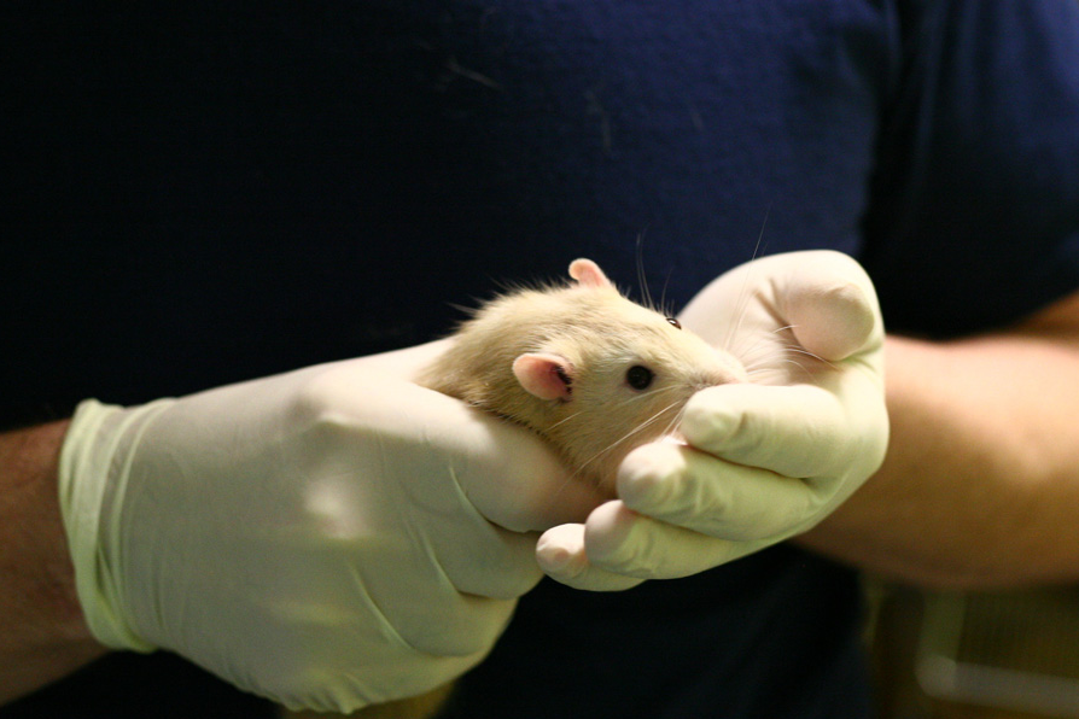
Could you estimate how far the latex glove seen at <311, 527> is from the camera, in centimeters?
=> 40.0 centimeters.
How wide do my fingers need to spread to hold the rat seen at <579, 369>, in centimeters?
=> 6.4 centimeters.
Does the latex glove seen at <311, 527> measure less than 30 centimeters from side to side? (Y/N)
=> Y.
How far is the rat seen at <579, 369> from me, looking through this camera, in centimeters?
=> 39.9 centimeters.
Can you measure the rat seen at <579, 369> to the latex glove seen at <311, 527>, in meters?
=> 0.098 meters.
